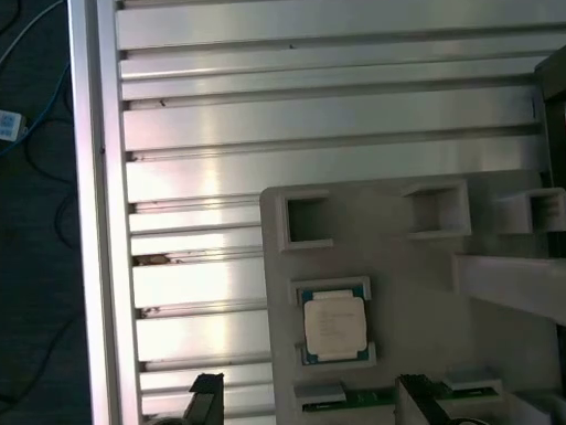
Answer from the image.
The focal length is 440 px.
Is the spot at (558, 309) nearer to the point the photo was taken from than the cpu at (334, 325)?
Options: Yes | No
Yes
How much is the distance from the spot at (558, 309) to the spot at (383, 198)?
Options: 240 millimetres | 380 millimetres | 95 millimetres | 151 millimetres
151 millimetres
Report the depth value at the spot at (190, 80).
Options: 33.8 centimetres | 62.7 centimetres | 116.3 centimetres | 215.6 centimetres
33.8 centimetres
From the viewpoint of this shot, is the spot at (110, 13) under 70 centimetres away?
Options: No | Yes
Yes
